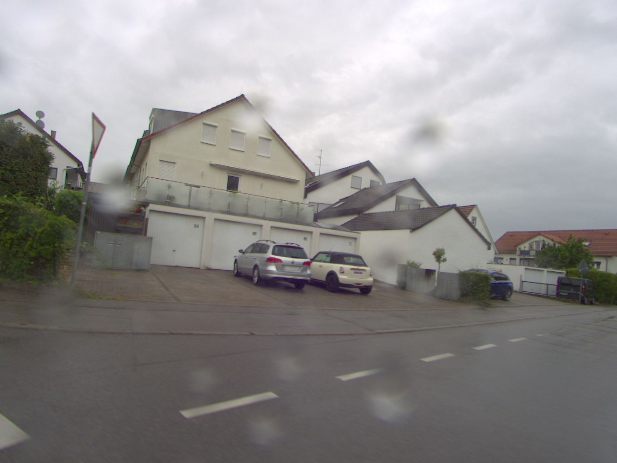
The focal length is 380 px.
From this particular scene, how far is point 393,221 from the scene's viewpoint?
23.3 m

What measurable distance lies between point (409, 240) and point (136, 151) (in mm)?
16757

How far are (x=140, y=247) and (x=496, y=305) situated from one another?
49.3 feet

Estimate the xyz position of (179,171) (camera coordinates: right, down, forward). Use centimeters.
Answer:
(-744, -334, 2174)

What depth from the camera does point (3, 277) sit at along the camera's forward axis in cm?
653

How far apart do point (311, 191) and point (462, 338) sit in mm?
29626

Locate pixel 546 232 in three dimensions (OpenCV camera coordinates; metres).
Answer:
(39.75, 0.10, 65.25)

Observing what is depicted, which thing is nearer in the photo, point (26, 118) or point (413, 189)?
point (413, 189)

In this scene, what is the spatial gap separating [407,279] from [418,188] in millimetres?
14999

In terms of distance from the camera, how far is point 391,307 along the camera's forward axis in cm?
1142

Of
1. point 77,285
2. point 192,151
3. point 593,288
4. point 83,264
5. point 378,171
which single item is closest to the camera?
point 77,285

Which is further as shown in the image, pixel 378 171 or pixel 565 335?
pixel 378 171

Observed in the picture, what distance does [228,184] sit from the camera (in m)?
23.2

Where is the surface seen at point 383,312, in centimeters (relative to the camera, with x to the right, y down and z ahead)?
(195, 205, 998)

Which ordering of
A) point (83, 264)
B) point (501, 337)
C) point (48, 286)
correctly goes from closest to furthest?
point (48, 286) < point (501, 337) < point (83, 264)

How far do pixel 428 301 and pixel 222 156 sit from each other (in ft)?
47.7

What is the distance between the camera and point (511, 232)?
70.8 metres

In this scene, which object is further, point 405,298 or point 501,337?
point 405,298

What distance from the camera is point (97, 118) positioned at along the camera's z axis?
698cm

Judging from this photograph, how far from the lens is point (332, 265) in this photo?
13.9m

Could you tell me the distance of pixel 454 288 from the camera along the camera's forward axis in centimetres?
1638

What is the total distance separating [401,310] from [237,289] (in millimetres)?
4801

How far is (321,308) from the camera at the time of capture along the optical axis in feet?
30.6
